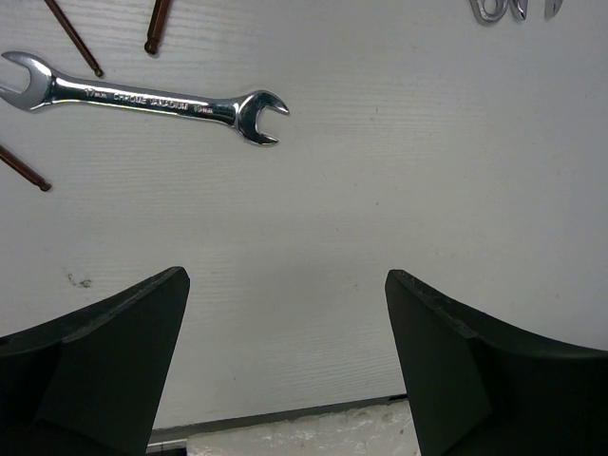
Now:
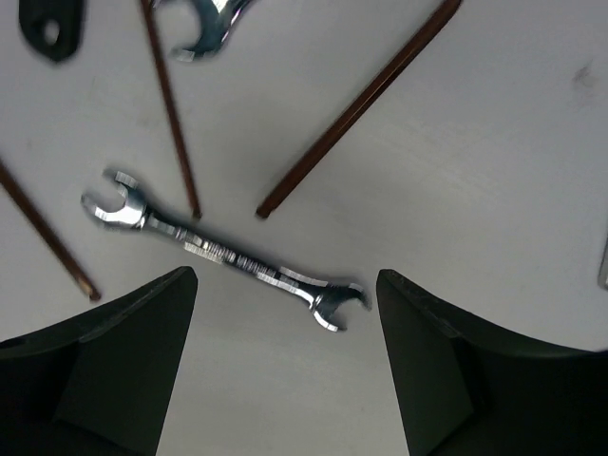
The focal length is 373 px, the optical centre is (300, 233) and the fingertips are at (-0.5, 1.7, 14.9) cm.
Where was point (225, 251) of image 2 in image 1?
[135, 97]
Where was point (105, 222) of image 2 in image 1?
[22, 104]
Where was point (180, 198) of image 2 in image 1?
[76, 59]
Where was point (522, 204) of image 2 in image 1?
out of view
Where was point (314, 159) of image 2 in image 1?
out of view
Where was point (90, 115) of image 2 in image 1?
out of view
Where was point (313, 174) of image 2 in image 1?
out of view
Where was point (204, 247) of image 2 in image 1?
[116, 99]
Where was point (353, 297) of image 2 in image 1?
[268, 105]
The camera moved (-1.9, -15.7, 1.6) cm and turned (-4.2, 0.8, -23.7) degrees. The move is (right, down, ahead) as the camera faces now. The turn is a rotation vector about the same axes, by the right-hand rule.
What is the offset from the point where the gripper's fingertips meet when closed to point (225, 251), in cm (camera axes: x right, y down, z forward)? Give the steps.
Same point in image 1: (135, 97)
Lens distortion: small
Corrected for the turn = (135, 97) rotated by (4.2, -0.8, 23.7) degrees = (200, 6)
Parallax in y = 6 - 251 = -245 px
Pixels from centre = 6 - 233 = -227 px
Depth = (focal length × move down - pixels from centre × move ahead) / parallax = (373 × (-15.7) - (-227) × 1.6) / (-245) = (-5856.1 - (-363.2)) / (-245) = -5492.9 / (-245) = 22.4 cm
Right of the camera = (x - centre x) × depth / focal length = (225 - 300) × 22.4 / 373 = -4.5 cm
Down from the camera = (y - centre y) × depth / focal length = (251 - 233) × 22.4 / 373 = 1.1 cm
From the fingertips = (right, down, depth) - fingertips = (-4.5, 1.1, 22.4) - (-0.5, 1.7, 14.9) = (-4.0, -0.6, 7.5) cm
If I closed now, would that point be between the fingertips? no
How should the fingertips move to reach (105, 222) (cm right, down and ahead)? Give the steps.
Same point in image 1: (22, 104)
Lens distortion: small
Corrected for the turn = (22, 104) rotated by (4.2, -0.8, 23.7) degrees = (88, -37)
Parallax in y = -37 - 222 = -259 px
Pixels from centre = -37 - 233 = -270 px
Depth = (focal length × move down - pixels from centre × move ahead) / parallax = (373 × (-15.7) - (-270) × 1.6) / (-259) = (-5856.1 - (-432)) / (-259) = -5424.1 / (-259) = 20.9 cm
Right of the camera = (x - centre x) × depth / focal length = (105 - 300) × 20.9 / 373 = -10.9 cm
Down from the camera = (y - centre y) × depth / focal length = (222 - 233) × 20.9 / 373 = -0.6 cm
From the fingertips = (right, down, depth) - fingertips = (-10.9, -0.6, 20.9) - (-0.5, 1.7, 14.9) = (-10.4, -2.3, 6.0) cm
If I closed now, would that point be between the fingertips? no
